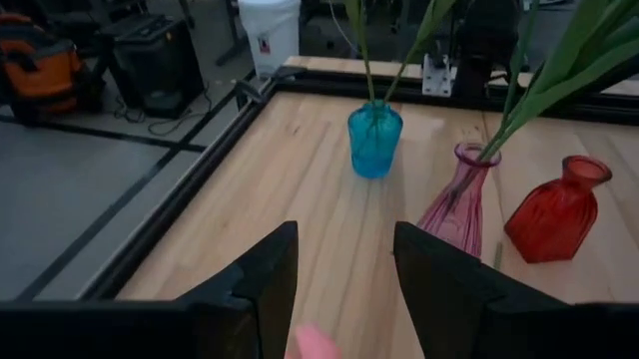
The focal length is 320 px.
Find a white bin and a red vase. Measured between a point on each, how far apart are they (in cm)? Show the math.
White bin: at (270, 16), depth ≈ 221.3 cm
Red vase: at (549, 224), depth ≈ 31.4 cm
Difference in the image plane ≈ 131.9 cm
Depth difference = 221.3 − 31.4 = 189.9 cm
Total distance = √(difference in the image plane² + depth difference²) = √(131.9² + 189.9²) = 231.2 cm
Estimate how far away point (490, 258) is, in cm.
34.6
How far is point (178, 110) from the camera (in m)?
2.232
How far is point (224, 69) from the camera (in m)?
2.823
